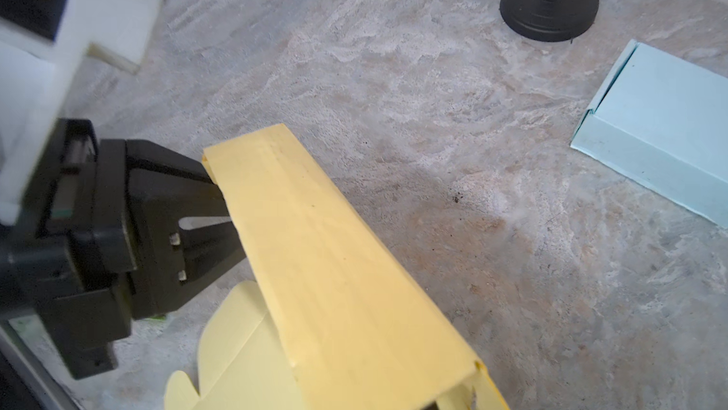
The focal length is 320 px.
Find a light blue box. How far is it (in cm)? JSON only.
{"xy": [700, 137], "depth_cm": 27.6}
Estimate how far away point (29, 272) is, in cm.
10.0
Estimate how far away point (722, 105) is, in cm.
28.6
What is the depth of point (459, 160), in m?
0.333
